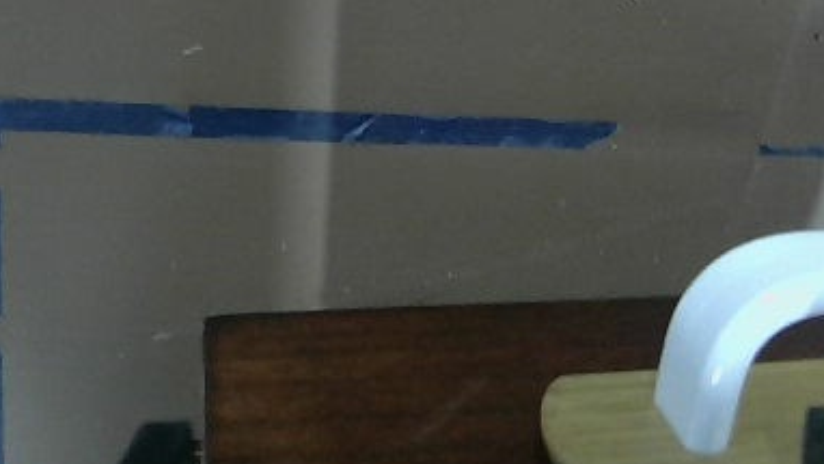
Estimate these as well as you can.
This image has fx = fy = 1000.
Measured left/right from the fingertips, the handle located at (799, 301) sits 52 millimetres right.
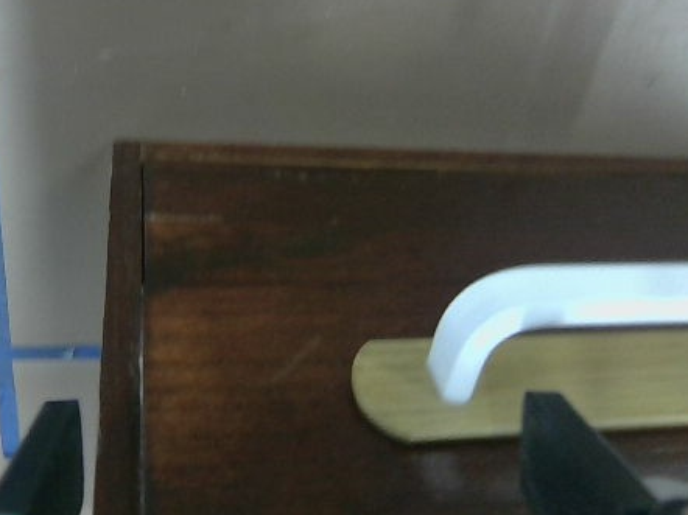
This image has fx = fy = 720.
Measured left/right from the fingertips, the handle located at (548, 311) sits 73 millimetres right.
